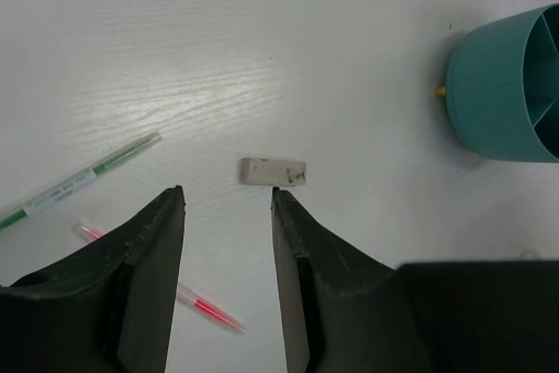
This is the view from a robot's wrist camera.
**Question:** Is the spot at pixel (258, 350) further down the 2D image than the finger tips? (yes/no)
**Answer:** Yes.

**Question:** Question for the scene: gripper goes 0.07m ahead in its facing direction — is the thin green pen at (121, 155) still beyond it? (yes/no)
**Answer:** yes

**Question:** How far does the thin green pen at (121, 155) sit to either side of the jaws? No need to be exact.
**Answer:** Maybe 0.08m to the left.

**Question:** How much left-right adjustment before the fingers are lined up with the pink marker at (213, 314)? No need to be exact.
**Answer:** Best guess: 0.02m to the left.

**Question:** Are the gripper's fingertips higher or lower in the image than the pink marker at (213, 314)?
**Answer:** The gripper's fingertips are higher in the image.

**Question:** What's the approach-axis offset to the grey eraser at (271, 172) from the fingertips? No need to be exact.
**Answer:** About 0.12m, forward only.

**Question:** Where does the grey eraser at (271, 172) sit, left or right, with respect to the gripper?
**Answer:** Hmm, right.

